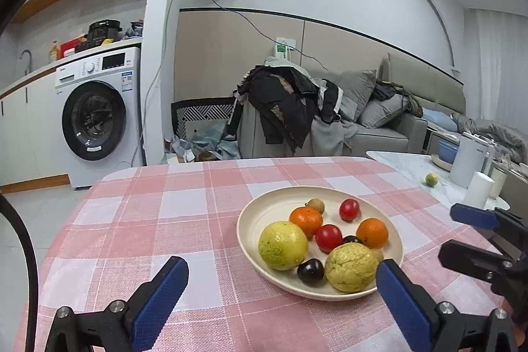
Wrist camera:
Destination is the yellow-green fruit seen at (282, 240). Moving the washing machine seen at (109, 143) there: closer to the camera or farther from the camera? Closer
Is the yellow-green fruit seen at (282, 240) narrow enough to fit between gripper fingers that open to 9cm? Yes
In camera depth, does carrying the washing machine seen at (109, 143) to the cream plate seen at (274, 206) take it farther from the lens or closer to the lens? Closer
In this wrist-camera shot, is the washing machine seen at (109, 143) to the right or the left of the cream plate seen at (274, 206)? Left
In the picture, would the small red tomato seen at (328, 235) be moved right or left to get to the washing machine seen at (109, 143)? Left
